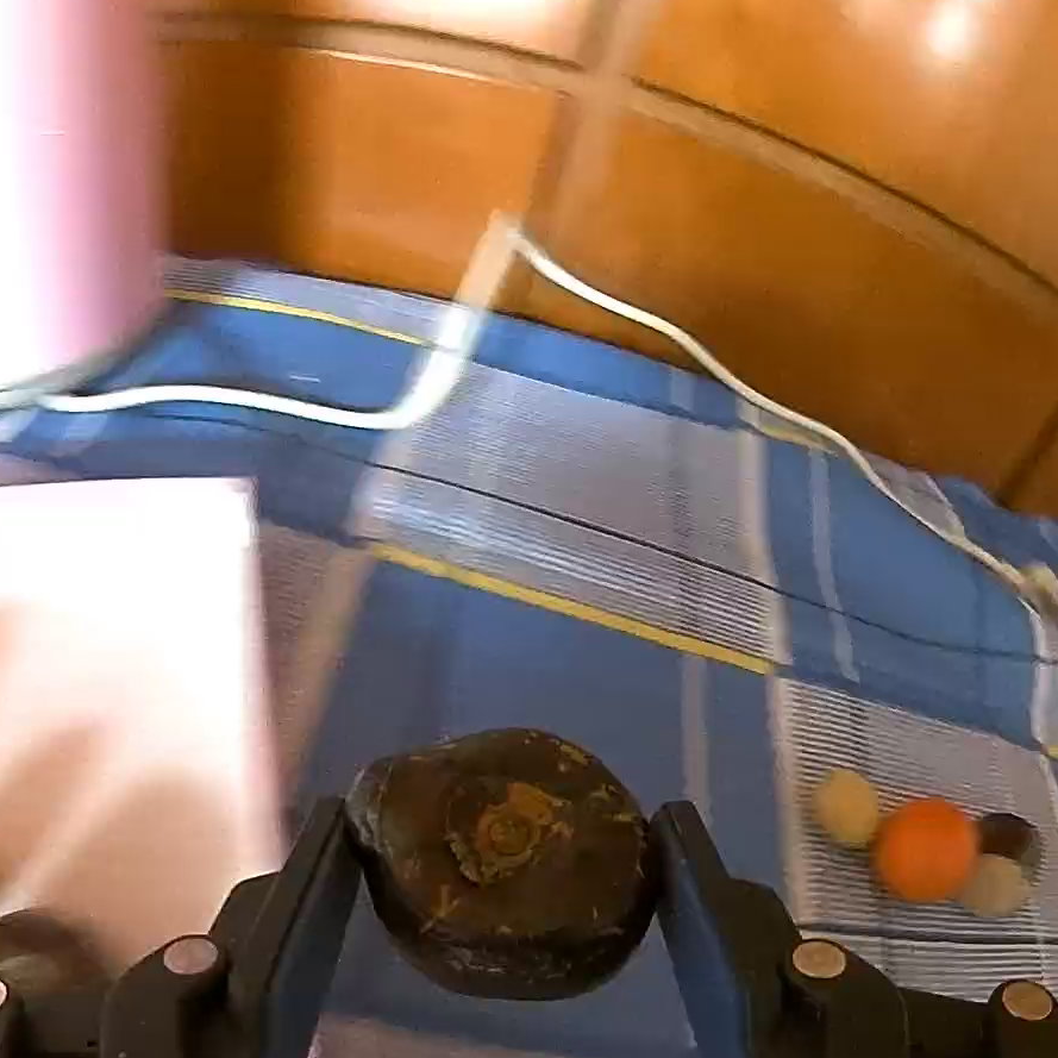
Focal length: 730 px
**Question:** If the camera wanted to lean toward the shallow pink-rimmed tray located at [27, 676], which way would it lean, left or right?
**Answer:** Left

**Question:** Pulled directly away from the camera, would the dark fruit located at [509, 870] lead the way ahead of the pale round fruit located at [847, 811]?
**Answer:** No

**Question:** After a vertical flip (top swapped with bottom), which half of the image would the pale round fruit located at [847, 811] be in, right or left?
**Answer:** Right

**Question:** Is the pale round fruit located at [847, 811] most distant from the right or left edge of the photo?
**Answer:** Left

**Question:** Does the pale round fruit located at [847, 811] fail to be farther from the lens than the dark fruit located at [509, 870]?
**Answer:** No

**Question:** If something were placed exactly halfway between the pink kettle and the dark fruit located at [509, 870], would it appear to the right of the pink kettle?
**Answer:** Yes

